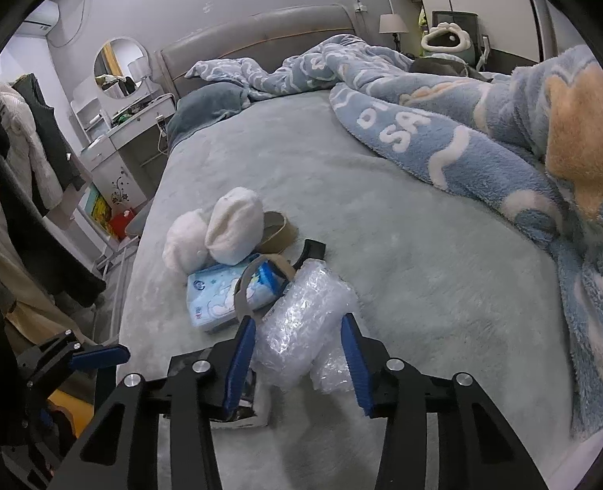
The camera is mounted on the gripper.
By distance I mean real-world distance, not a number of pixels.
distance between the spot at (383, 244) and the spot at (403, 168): 5.0 in
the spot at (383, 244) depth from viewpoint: 7.6 in
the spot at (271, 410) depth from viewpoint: 4.7 in
